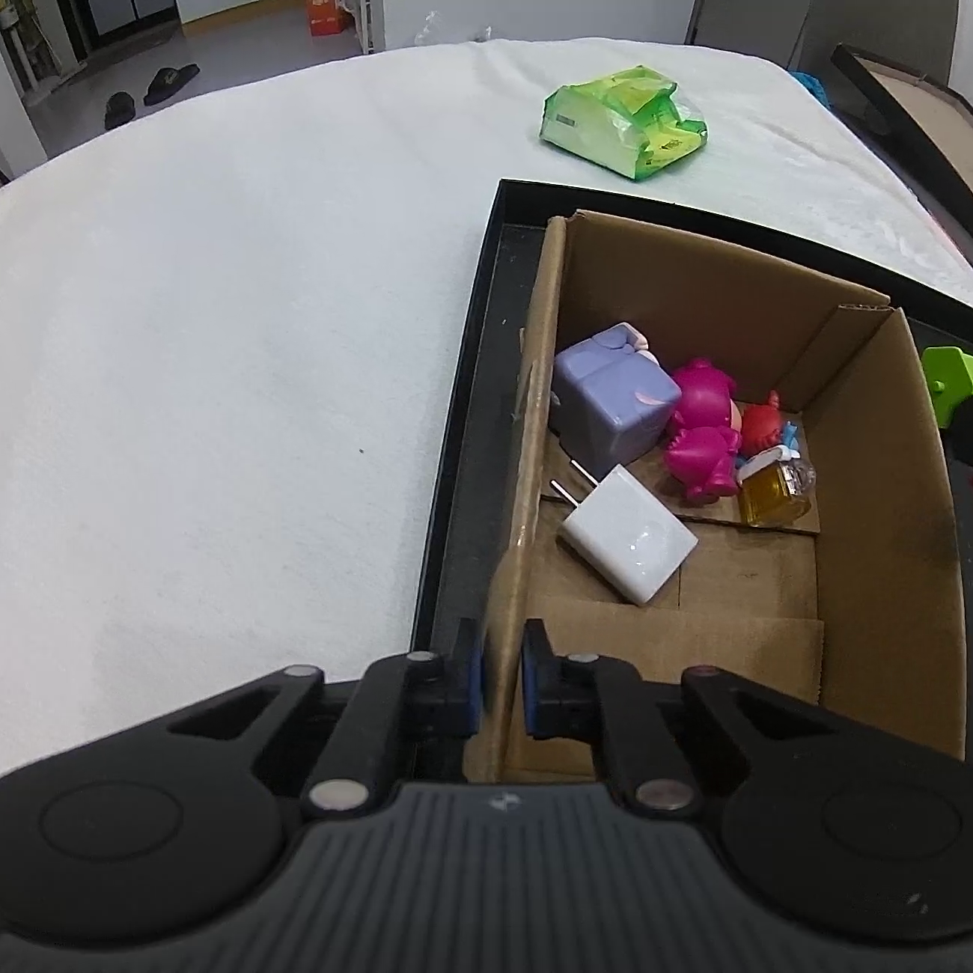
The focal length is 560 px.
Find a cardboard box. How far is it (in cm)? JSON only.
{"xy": [876, 480], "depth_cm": 19.4}
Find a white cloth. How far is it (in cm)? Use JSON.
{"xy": [173, 375], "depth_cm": 27.0}
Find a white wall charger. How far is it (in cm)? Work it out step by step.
Pixel: (629, 543)
Endpoints: (584, 557), (647, 490)
Size in the image = sqrt((647 - 584)^2 + (557 - 490)^2) = 92 px
Real size ≈ 3.6 cm
Depth = focal length * real size / size in the image = 560 * 3.6 / 92 = 21.9 cm
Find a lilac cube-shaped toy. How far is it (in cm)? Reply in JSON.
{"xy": [614, 401], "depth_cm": 20.5}
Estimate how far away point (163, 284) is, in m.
0.301
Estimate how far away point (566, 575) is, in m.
0.226
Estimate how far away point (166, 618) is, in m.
0.216
